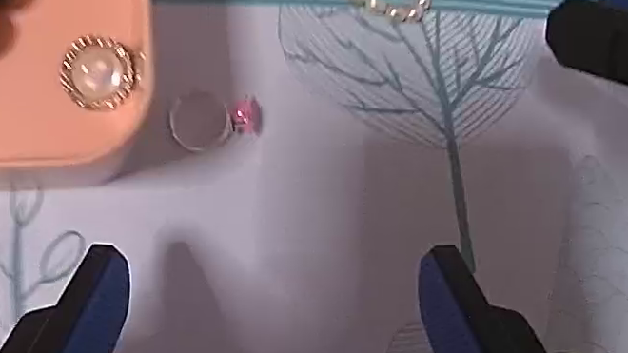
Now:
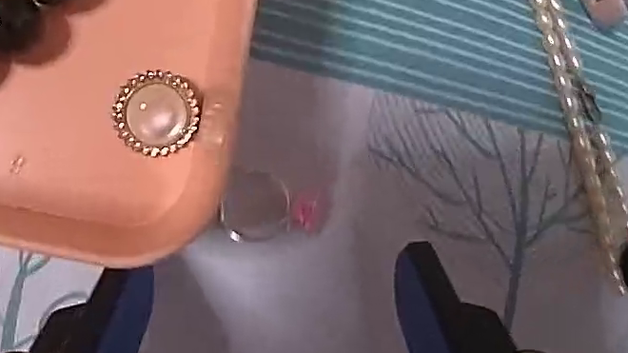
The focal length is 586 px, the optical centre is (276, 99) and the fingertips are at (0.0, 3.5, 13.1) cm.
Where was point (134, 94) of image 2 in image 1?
[76, 61]
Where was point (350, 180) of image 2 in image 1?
[275, 83]
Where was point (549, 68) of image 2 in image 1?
out of view
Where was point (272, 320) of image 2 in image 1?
[243, 229]
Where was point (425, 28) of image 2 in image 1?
out of view
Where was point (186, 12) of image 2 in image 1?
out of view
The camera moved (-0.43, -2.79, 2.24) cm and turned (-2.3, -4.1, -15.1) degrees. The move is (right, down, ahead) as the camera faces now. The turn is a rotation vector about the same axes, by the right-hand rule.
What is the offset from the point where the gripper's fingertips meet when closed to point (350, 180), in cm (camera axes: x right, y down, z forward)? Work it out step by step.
In image 1: (275, 83)
Lens distortion: small
Without the rotation = (275, 83) rotated by (2.3, 4.1, 15.1) degrees = (324, 65)
Parallax in y = 65 - 180 = -115 px
Pixels from centre = 65 - 99 = -34 px
Depth = (focal length · move down - pixels from centre · move ahead) / parallax = (586 · (-2.79) - (-34) · 2.24) / (-115) = (-1634.94 - (-76.16)) / (-115) = -1558.78 / (-115) = 13.6 cm
Right of the camera = (x - centre x) · depth / focal length = (350 - 276) · 13.6 / 586 = 1.7 cm
Down from the camera = (y - centre y) · depth / focal length = (180 - 99) · 13.6 / 586 = 1.9 cm
Offset = (right, down, depth) - fingertips = (1.7, 1.9, 13.6) - (0.0, 3.5, 13.1) = (1.7, -1.6, 0.5) cm
Between the fingers? maybe
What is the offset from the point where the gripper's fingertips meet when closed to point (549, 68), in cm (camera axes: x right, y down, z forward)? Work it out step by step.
In image 1: out of view, so can't triangulate
Estimated depth ≈ 15.3 cm
Right of the camera ≈ 7.7 cm
Down from the camera ≈ -0.9 cm
Offset = (right, down, depth) - fingertips = (7.7, -0.9, 15.3) - (0.0, 3.5, 13.1) = (7.7, -4.4, 2.2) cm
Between the fingers? no
